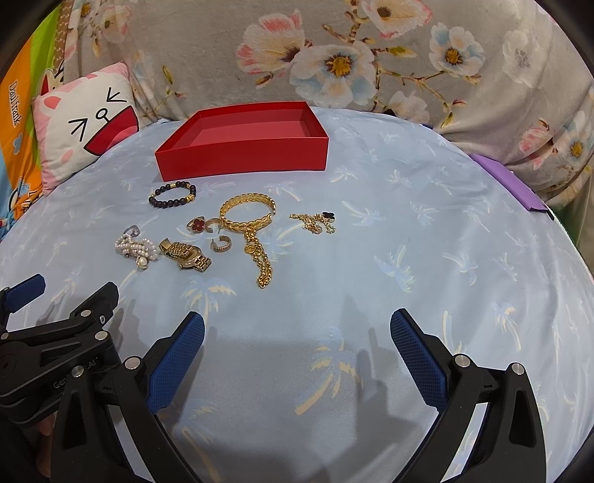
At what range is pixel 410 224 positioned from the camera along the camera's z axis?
0.753 feet

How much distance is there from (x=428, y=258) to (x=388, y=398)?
134mm

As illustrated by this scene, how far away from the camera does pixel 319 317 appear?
0.150 metres

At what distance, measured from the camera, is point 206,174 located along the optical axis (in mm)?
289

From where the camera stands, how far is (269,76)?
47.2cm

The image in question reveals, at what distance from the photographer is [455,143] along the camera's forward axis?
48.4 centimetres

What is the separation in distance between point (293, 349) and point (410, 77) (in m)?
0.644

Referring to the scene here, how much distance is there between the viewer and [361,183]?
0.946ft

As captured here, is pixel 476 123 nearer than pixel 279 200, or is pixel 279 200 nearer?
pixel 279 200

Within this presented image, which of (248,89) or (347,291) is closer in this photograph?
(347,291)

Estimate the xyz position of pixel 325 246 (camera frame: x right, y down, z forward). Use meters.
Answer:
(0.023, -0.003, 0.200)

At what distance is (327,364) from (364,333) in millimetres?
33

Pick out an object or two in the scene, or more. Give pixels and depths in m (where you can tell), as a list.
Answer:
- gold chain [260, 260]
- black clover charm [328, 215]: 0.227 m
- gold bangle [247, 212]

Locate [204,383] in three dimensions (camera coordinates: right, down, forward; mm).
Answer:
(-56, 80, 112)

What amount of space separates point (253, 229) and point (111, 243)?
0.165 meters

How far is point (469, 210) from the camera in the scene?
0.853 feet

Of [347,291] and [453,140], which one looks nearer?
[347,291]

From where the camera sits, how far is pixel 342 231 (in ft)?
0.708
